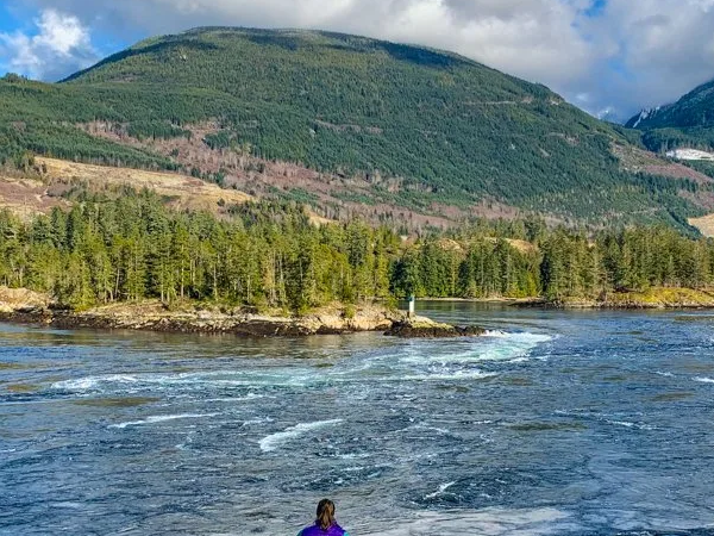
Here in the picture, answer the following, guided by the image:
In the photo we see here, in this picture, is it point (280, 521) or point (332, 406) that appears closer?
point (280, 521)

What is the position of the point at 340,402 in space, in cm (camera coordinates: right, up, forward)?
(-78, -675, 4268)

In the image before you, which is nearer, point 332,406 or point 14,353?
point 332,406

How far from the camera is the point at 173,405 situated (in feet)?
137

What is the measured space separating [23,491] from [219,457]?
633cm

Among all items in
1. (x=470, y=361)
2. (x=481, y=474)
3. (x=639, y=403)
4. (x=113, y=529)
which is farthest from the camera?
(x=470, y=361)

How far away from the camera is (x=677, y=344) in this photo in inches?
2860

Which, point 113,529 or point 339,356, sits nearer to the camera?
point 113,529

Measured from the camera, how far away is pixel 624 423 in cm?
3501

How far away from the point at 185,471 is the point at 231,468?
1.45m

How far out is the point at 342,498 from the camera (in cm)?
2395

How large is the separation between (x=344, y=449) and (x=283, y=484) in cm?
524

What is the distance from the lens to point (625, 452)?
2926 centimetres

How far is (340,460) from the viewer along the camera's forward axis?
1142 inches

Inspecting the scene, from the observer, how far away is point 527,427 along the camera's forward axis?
34873 mm

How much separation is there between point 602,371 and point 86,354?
3971 cm

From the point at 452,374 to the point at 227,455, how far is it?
25.9 meters

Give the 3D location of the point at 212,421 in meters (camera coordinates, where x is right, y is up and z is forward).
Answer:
(-6.17, -6.64, 37.20)

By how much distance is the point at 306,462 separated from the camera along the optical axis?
94.3ft

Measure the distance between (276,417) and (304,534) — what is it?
2709cm

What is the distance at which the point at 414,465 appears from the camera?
28180mm

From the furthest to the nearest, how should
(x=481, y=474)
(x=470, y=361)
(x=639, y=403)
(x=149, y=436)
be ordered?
(x=470, y=361) → (x=639, y=403) → (x=149, y=436) → (x=481, y=474)

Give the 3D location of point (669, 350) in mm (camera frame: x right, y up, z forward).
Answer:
(25591, -6754, 67283)
